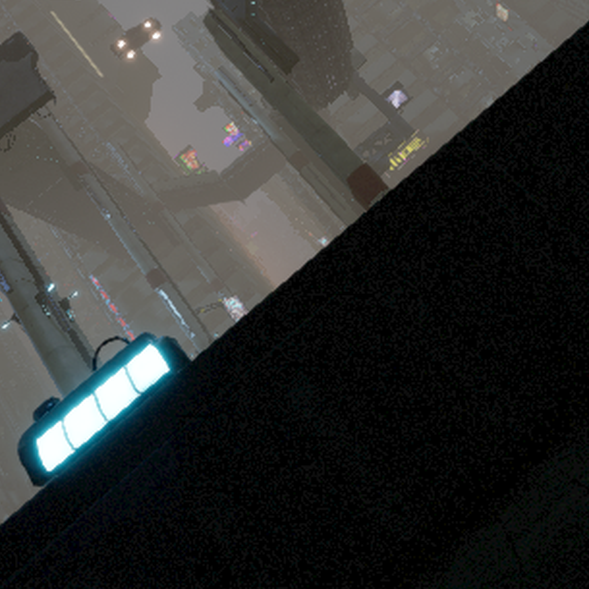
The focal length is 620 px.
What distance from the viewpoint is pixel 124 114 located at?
71579mm

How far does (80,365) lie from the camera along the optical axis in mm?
19918

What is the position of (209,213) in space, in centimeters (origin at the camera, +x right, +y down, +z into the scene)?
(-993, -1002, 7400)

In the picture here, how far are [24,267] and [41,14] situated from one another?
6407cm

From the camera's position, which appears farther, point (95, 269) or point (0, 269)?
point (95, 269)

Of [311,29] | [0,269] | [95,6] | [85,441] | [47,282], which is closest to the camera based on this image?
[85,441]

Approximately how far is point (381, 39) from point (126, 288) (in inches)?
1442

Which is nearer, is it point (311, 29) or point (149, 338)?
point (149, 338)

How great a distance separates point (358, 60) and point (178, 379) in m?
32.1

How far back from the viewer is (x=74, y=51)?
74.5 metres

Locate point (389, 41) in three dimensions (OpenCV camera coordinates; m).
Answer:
(9.90, -26.36, 60.23)

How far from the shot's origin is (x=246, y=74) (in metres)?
21.2

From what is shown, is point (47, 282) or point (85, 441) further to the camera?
point (47, 282)

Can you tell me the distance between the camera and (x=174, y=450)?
4518mm

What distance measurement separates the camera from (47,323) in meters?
20.0

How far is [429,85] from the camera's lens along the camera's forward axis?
59.0 metres

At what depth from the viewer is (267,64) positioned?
19726mm

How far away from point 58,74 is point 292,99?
2373 inches

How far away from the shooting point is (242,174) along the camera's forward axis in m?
55.9

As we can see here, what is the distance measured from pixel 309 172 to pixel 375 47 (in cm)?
3150

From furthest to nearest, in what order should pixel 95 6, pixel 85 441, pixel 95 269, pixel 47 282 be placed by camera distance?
pixel 95 6
pixel 95 269
pixel 47 282
pixel 85 441

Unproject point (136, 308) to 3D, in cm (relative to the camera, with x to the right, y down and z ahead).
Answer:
(-1531, 79, 6345)

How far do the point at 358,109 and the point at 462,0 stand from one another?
17.5 meters
